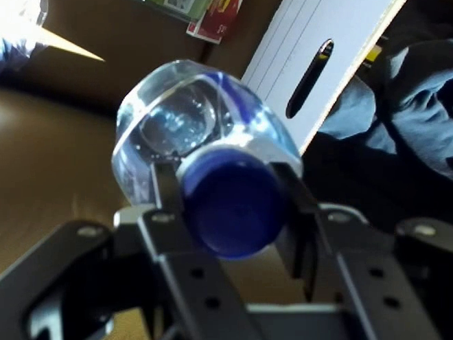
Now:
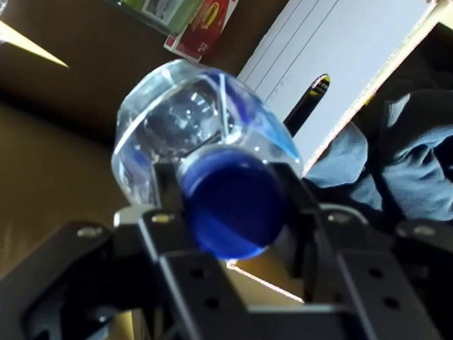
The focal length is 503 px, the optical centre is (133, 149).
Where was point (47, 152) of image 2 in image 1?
[96, 136]
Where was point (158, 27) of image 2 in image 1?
[179, 16]
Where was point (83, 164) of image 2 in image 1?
hidden
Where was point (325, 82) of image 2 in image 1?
[331, 45]
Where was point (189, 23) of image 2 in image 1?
[206, 9]
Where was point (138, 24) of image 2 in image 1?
[162, 15]
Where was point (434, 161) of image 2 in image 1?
[437, 104]
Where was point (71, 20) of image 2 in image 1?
[102, 19]
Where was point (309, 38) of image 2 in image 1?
[314, 9]
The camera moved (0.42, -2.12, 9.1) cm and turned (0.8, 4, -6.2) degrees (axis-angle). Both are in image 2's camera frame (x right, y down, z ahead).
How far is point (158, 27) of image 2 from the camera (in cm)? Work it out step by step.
Match in image 1: (179, 16)
Lens distortion: small
Corrected for the turn = (179, 16) rotated by (-0.8, -4, 6.2) degrees = (157, 28)
Parallax in x = 157 − 158 = -1 px, too small to triangulate
Depth ≈ 66.0 cm
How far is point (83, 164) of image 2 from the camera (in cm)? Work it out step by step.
Match in image 1: hidden, so can't triangulate
Depth ≈ 61.9 cm
